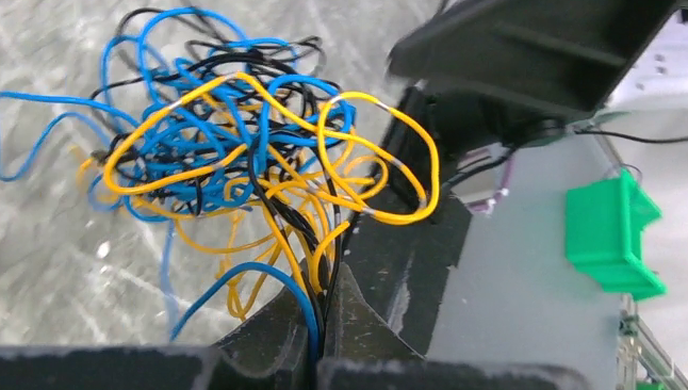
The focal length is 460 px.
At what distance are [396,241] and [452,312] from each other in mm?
91

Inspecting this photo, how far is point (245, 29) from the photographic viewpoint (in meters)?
0.338

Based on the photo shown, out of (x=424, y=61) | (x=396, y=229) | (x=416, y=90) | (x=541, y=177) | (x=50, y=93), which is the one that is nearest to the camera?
(x=424, y=61)

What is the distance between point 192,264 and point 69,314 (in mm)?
69

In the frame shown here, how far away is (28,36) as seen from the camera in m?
0.244

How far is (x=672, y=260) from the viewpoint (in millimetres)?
1184

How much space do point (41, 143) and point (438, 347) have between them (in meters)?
0.327

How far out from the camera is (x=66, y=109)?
248mm

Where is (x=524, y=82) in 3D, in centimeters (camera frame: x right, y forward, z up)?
(6.6, 16.9, 4.1)

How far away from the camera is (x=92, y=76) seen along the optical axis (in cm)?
26.1

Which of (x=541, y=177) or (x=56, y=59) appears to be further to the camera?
(x=541, y=177)

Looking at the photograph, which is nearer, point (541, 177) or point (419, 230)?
point (419, 230)

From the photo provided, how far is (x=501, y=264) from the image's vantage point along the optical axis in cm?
48.7

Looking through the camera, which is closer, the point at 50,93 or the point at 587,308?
the point at 50,93

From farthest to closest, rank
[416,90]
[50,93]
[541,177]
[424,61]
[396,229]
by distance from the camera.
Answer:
[541,177] > [416,90] > [396,229] > [50,93] > [424,61]

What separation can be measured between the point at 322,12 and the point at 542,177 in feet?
1.202

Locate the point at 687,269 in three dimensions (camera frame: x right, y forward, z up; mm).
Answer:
(908, 1188, -196)

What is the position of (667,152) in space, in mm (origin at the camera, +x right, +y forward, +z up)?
(675, 951, 88)

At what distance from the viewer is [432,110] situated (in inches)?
17.09

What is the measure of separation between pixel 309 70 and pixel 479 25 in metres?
0.236

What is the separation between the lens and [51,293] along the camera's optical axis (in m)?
0.225

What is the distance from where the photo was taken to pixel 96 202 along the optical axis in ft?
0.812

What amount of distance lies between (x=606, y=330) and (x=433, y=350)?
1.267 ft
